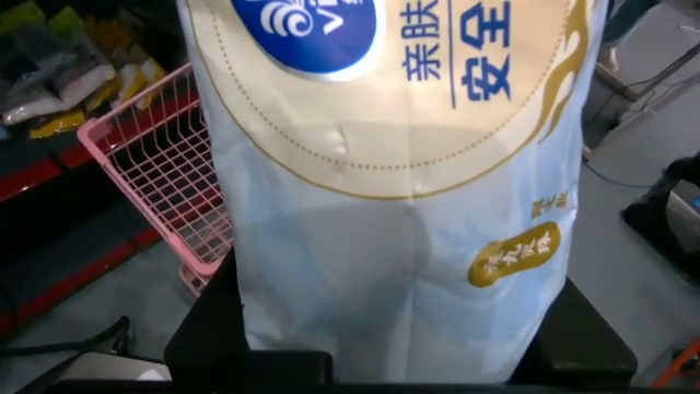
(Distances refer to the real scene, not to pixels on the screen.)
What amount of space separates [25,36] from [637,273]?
220.0 cm

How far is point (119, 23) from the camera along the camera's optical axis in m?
0.841

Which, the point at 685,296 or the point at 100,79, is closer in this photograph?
the point at 100,79

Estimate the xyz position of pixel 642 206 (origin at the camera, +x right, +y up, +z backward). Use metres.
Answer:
(1.331, -0.039, -1.583)

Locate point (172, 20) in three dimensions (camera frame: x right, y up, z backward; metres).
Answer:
(-0.421, 0.429, -0.857)

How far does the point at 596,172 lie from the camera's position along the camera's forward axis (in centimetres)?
175.5

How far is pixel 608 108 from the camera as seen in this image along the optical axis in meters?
2.008

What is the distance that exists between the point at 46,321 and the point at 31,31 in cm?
78.4

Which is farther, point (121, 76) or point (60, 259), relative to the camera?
point (60, 259)

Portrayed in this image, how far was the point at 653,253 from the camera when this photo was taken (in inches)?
63.02

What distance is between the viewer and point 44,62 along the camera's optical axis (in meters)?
0.710

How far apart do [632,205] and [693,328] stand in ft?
1.826

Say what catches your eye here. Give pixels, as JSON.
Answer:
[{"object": "pack", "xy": [405, 164]}]

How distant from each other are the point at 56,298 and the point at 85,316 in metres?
0.094

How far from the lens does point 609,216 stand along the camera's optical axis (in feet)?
5.377

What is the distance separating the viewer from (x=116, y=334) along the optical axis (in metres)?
1.000

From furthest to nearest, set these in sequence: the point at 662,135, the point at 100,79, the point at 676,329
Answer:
the point at 662,135, the point at 676,329, the point at 100,79

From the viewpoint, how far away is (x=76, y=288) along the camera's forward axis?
1043 millimetres
